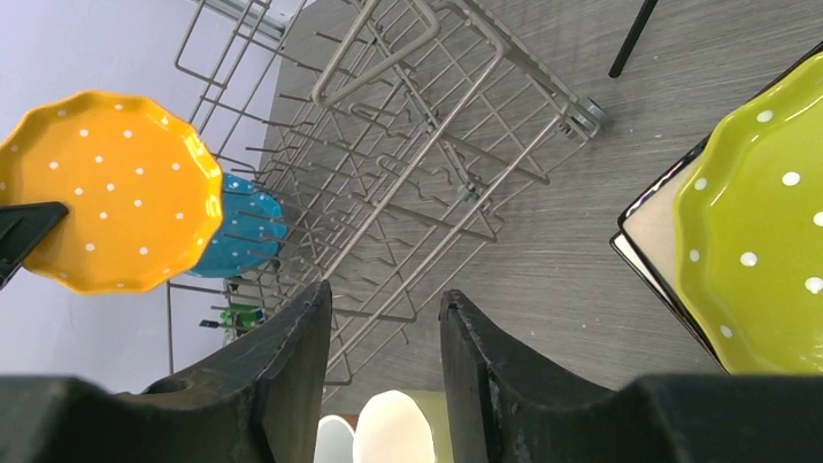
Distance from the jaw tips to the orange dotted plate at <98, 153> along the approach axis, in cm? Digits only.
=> 28.0
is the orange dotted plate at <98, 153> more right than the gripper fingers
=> Nope
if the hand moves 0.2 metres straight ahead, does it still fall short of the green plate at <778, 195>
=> Nope
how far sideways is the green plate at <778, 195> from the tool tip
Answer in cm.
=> 21.0 right
